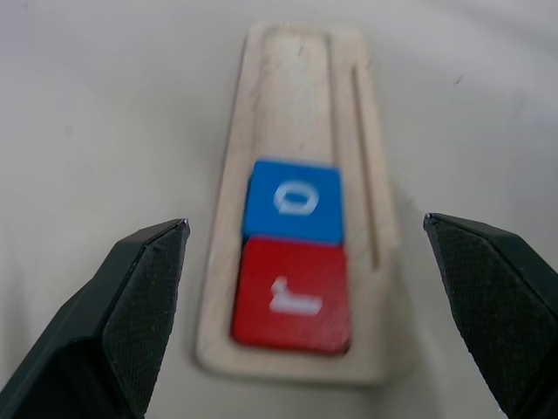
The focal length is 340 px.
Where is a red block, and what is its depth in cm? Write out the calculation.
Position in the image: (291, 296)
Endpoints: (238, 289), (347, 302)
Size in pixels = √((347 − 238)² + (302 − 289)²) = 110 px
True size ≈ 3.1 cm
Distance from the camera = focal length × true size ÷ size in pixels = 340 × 3.1 ÷ 110 = 9.6 cm
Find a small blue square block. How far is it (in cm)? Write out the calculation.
Position in the image: (295, 201)
Endpoints: (248, 198), (342, 204)
Size in pixels = √((342 − 248)² + (204 − 198)²) = 94 px
True size ≈ 3.1 cm
Distance from the camera = focal length × true size ÷ size in pixels = 340 × 3.1 ÷ 94 = 11.2 cm
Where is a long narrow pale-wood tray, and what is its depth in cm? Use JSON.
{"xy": [305, 106], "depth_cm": 15.1}
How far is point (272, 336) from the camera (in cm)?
9.1
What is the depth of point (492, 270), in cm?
7.1
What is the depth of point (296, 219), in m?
0.111
